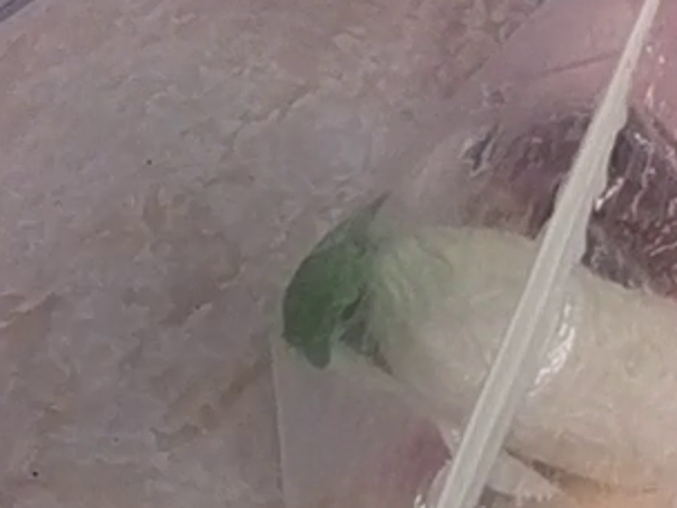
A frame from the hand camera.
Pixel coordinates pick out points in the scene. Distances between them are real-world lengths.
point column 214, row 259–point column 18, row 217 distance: 0.123 meters
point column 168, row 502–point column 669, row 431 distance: 0.250 meters
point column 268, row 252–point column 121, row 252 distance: 0.081 meters
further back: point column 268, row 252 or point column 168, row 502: Point column 268, row 252
